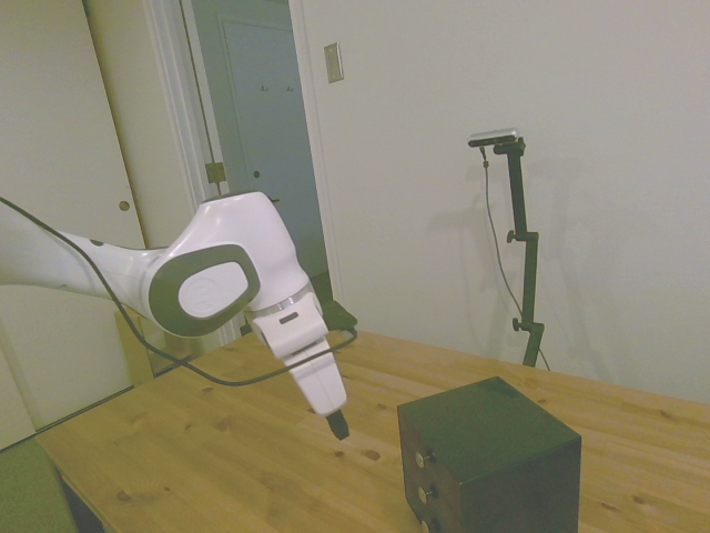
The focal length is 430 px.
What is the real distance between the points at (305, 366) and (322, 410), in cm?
5.0
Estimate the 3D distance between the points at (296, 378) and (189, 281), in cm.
14.5
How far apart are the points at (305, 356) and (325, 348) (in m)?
0.023
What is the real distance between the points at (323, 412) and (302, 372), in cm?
5.0
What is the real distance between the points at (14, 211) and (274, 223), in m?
0.241
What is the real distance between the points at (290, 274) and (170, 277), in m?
0.130
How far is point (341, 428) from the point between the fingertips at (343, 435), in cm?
2.1
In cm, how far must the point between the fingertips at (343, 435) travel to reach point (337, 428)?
2.4
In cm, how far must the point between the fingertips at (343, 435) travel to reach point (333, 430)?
2.6
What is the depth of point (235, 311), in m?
0.449
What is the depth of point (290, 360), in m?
0.457
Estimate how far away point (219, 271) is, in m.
0.430
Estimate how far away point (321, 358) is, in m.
0.457
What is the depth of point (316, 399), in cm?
45.6
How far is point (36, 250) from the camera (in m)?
0.434
